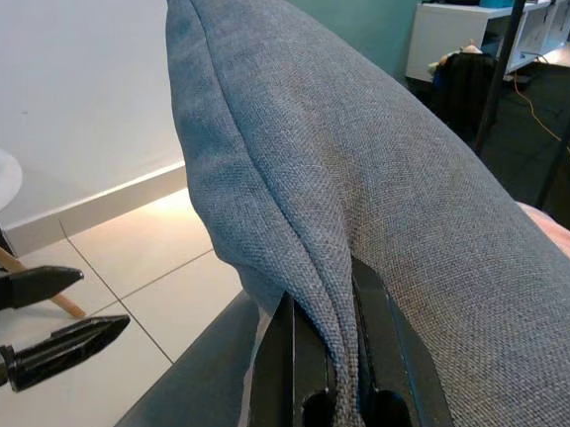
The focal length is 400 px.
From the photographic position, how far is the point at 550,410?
0.078m

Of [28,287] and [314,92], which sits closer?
[314,92]

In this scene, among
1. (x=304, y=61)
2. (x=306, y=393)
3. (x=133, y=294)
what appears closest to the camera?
(x=306, y=393)

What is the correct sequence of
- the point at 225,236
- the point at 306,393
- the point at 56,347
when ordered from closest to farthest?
the point at 306,393
the point at 225,236
the point at 56,347

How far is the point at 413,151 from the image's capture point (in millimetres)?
135

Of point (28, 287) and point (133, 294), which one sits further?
point (133, 294)

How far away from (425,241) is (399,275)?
0.014m

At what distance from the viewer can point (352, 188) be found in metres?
0.126

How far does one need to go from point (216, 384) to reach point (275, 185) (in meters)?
0.342

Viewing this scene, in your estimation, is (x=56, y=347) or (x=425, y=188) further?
(x=56, y=347)

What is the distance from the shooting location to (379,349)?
0.231 feet

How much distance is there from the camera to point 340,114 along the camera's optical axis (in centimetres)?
13.7

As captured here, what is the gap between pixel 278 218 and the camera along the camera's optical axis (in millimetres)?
94

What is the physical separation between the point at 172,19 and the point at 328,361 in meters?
0.195

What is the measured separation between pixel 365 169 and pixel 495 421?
77 millimetres

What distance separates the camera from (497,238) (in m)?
0.117

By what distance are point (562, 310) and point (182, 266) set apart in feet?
3.719

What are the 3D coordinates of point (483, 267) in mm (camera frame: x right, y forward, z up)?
(54, 107, -15)

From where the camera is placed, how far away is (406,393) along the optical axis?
0.211 feet

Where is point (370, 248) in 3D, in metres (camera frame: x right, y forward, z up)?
(0.024, 0.113, -0.010)

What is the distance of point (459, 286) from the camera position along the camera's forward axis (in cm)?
10.3

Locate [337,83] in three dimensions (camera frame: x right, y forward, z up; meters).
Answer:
(0.019, 0.146, 0.048)
